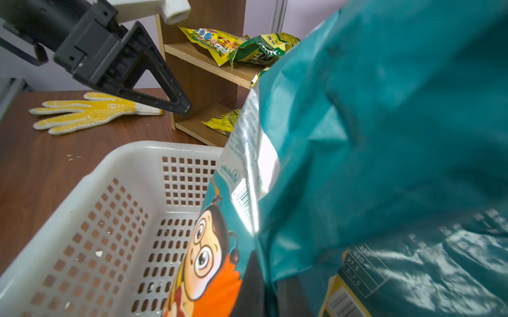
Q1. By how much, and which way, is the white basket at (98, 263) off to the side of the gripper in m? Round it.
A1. 0.16 metres to the left

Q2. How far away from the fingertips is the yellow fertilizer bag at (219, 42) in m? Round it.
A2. about 0.33 metres

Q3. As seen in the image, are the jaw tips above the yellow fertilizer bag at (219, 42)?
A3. no

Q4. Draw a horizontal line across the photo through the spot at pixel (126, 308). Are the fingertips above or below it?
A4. above

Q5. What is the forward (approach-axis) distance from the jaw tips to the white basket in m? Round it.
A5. about 0.05 metres

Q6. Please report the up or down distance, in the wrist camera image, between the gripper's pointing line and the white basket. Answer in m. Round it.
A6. 0.08 metres down

